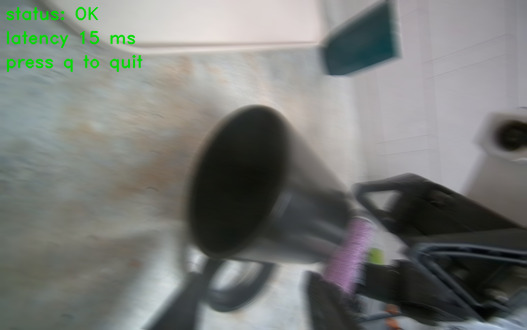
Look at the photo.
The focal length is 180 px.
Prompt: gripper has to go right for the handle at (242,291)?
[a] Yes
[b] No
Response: b

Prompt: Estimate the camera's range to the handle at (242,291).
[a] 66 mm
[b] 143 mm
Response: b

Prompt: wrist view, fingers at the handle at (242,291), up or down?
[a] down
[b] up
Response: a

